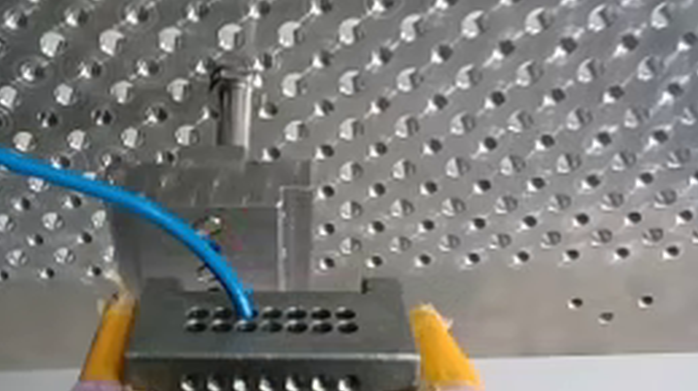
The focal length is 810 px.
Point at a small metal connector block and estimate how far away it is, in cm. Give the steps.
Pixel: (324, 354)
Endpoints: (130, 346), (413, 346)
Size in the image = 413 - 130 = 283 px
True size ~ 4.4 cm
Distance = focal length * true size / size in the image = 810 * 4.4 / 283 = 12.6 cm
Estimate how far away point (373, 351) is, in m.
0.123
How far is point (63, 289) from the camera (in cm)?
35.4
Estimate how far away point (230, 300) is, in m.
0.134
